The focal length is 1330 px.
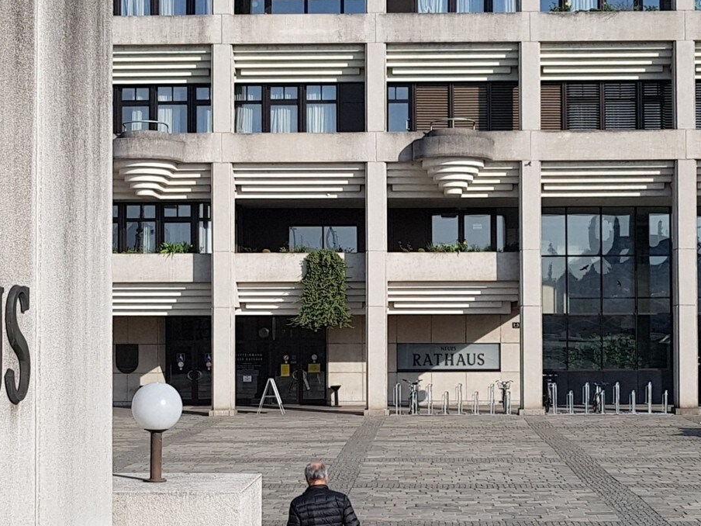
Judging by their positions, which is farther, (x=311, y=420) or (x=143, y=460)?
(x=311, y=420)

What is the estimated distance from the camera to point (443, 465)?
25.4 metres

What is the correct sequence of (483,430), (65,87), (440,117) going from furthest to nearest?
(440,117) → (483,430) → (65,87)

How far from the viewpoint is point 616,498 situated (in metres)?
20.6

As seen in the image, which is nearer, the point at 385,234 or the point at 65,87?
the point at 65,87

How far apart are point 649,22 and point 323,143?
10.00 metres

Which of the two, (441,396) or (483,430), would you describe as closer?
(483,430)

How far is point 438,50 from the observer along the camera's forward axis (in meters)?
38.2

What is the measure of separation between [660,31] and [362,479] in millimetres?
19523

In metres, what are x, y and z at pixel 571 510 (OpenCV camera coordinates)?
(3.26, 3.65, 19.49)

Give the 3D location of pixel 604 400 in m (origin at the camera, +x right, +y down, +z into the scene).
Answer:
(7.64, 4.15, 39.53)

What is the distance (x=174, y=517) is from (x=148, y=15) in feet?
101

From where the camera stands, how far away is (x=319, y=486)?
37.3 ft

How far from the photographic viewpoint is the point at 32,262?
280 inches

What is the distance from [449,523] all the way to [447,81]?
2224cm

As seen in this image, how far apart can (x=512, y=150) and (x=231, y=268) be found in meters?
8.75

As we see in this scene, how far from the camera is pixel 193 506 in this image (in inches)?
406

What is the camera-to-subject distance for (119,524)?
1037 centimetres

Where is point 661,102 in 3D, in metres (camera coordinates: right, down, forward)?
(9.16, -4.73, 38.29)

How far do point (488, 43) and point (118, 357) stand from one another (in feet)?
50.5

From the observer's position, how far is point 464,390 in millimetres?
40858

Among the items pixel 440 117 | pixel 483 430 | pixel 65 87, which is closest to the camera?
pixel 65 87

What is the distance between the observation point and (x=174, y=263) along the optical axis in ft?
128
